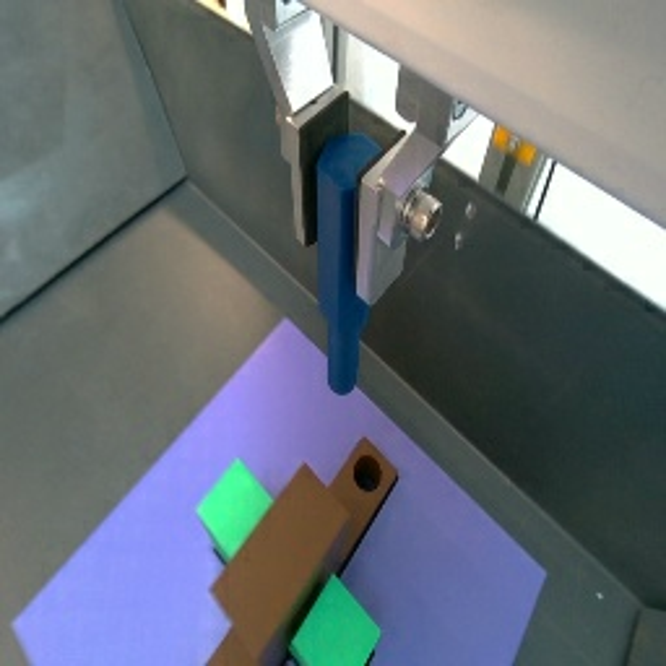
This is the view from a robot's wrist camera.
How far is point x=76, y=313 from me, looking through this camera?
0.398 m.
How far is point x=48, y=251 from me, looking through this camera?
0.409 m.
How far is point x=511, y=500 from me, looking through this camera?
0.331 m.
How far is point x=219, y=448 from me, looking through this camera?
0.285 m.
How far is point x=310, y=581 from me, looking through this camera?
0.182 m.
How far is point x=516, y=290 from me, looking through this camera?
0.286 m.
